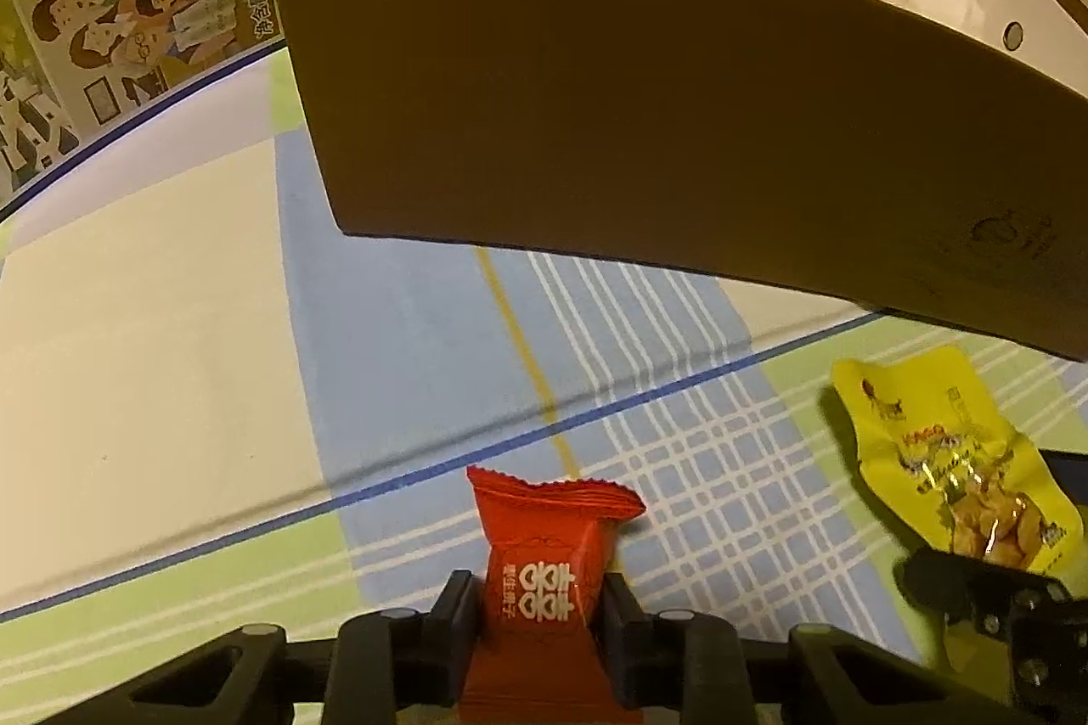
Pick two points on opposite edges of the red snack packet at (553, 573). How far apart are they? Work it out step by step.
True span ≈ 5.8 cm
Opposite edges: (549, 722), (557, 482)
Apparent span = sqrt((557 - 549)^2 + (722 - 482)^2) = 240 px
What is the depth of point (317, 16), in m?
0.133
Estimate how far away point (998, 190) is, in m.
0.149
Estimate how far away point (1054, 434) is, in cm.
19.8
